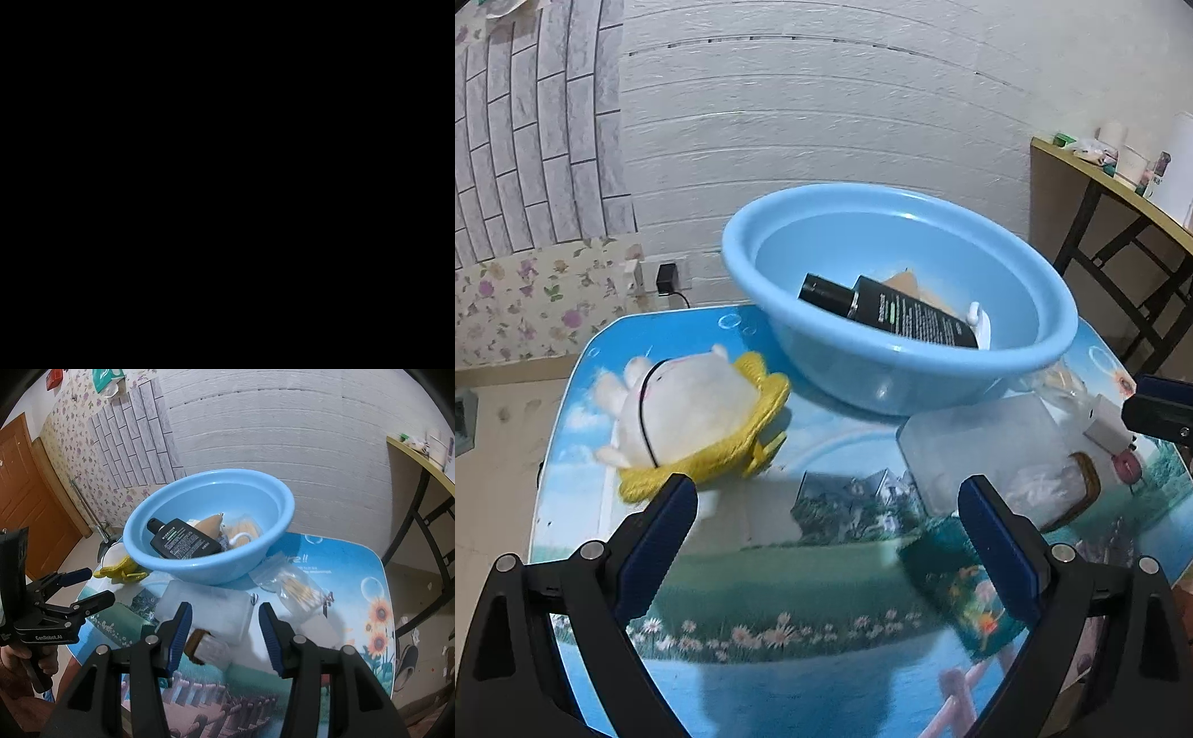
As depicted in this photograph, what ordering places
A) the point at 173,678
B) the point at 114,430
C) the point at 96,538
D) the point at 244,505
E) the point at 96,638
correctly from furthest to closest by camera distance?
1. the point at 96,538
2. the point at 114,430
3. the point at 244,505
4. the point at 96,638
5. the point at 173,678

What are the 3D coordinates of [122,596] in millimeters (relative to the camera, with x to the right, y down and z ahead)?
(-183, 63, 268)

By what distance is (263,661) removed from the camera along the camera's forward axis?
0.17 m

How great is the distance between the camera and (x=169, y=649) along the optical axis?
0.07 meters

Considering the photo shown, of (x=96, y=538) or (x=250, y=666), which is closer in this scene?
(x=250, y=666)

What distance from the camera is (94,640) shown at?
21.1 cm

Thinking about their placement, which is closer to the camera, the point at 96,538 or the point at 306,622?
the point at 306,622

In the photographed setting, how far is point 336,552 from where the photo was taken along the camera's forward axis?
0.26 metres

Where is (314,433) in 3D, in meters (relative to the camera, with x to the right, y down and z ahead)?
(0.320, -0.457, 0.439)

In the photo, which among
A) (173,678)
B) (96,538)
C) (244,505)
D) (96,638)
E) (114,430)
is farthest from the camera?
(96,538)

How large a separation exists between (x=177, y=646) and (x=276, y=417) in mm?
696

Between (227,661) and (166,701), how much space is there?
98 mm

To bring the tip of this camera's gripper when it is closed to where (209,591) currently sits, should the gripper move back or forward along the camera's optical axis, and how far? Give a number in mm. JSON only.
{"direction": "forward", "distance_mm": 85}

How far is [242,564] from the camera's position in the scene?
207 mm

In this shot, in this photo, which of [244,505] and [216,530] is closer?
[216,530]

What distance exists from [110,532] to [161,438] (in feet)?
3.87

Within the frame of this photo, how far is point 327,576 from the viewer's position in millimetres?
232

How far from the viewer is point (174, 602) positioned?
8.25 inches

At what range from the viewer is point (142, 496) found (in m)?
0.97

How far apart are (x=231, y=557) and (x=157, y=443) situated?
829 millimetres

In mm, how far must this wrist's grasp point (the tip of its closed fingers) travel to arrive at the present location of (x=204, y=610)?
77

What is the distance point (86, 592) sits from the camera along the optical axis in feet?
0.94

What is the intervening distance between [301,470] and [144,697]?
75.0 cm

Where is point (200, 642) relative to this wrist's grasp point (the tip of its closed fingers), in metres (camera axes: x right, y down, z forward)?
(-0.024, 0.038, 0.014)

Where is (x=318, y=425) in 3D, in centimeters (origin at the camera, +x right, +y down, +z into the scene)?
(32.8, -47.5, 40.9)

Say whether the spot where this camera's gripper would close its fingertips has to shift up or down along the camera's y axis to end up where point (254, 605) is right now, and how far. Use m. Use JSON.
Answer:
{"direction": "down", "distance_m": 0.023}

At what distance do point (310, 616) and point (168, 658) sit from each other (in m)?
0.19
